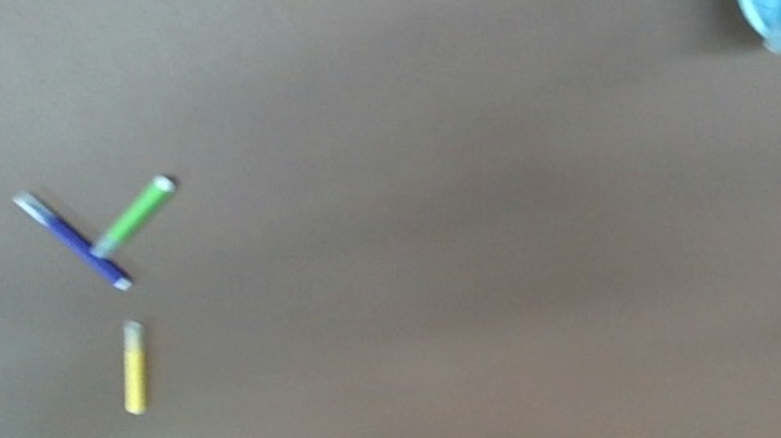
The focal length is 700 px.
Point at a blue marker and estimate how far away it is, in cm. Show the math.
Position in the image: (24, 201)
Edge pixels: (18, 194), (129, 287)
Span in pixels = sqrt((129 - 18)**2 + (287 - 194)**2) = 145 px
Actual span ~ 14.2 cm
Distance = focal length * actual span / span in pixels = 700 * 14.2 / 145 = 68.6 cm
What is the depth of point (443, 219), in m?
0.638
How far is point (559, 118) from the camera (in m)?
0.570
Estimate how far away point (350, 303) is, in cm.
70.8
